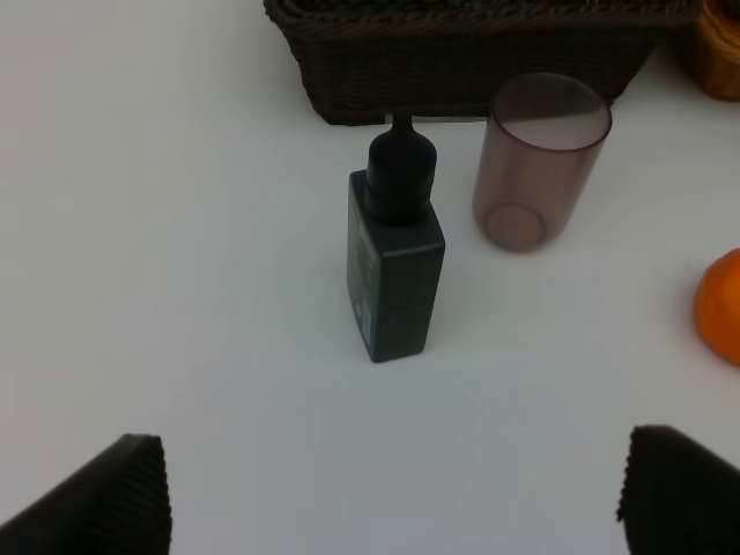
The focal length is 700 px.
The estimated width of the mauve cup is 6.4 cm.
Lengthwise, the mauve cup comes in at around 11.0 cm.
